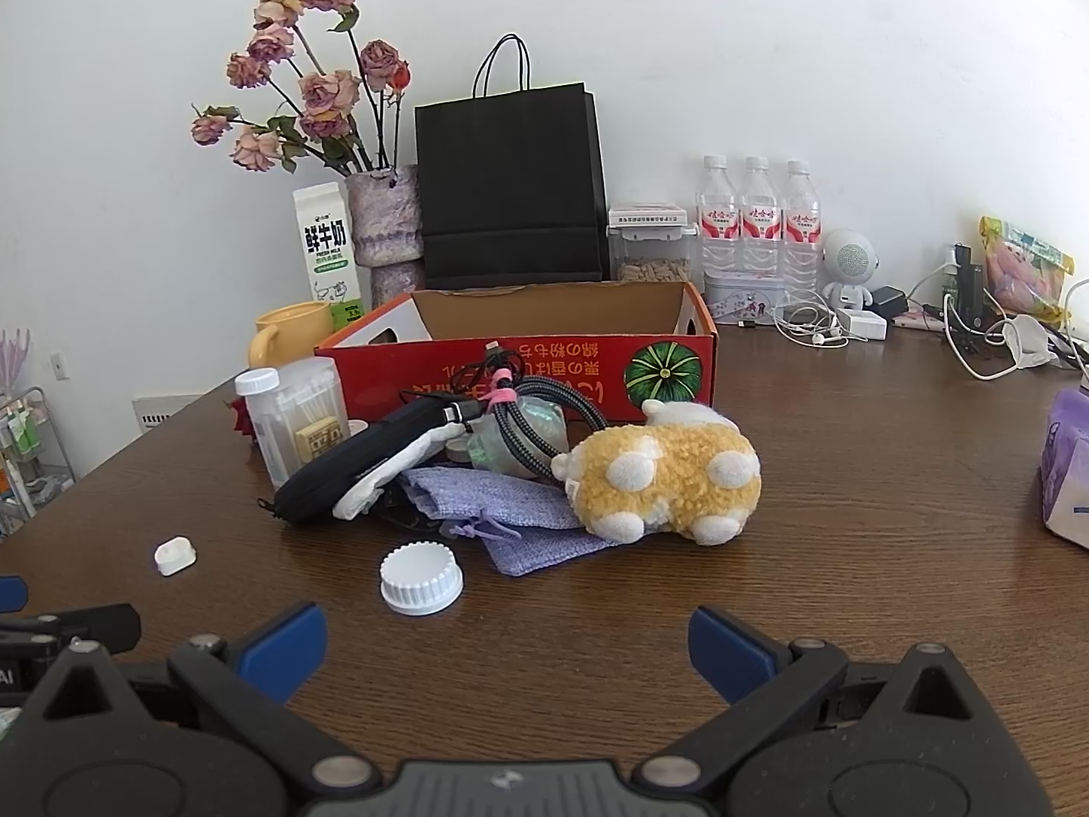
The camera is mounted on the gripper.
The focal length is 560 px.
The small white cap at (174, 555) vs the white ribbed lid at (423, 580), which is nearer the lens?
I'd say the white ribbed lid.
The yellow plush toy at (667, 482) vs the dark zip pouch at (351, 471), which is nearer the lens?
I'd say the yellow plush toy.
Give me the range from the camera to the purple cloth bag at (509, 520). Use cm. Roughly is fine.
Roughly 28 cm from the viewpoint.
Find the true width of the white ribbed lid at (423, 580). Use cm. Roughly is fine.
4 cm or so.
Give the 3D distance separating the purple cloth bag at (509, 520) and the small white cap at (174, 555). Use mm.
It's about 217 mm.
